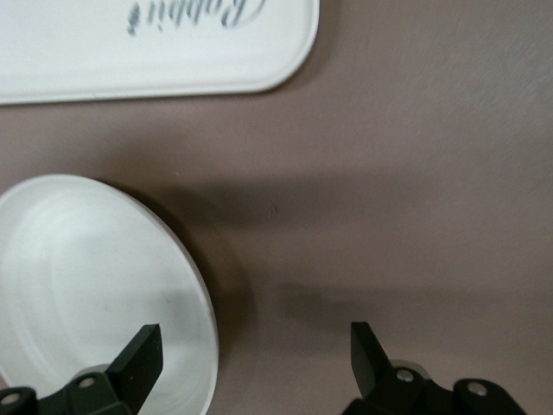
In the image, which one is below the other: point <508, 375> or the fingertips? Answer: Point <508, 375> appears below the fingertips in the image.
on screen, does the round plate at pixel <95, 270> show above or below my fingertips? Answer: In the 2D image, the round plate at pixel <95, 270> is above the fingertips.
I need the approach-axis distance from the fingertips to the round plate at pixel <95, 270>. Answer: About 0.075 metres, forward only.
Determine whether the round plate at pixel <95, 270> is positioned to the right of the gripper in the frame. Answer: No
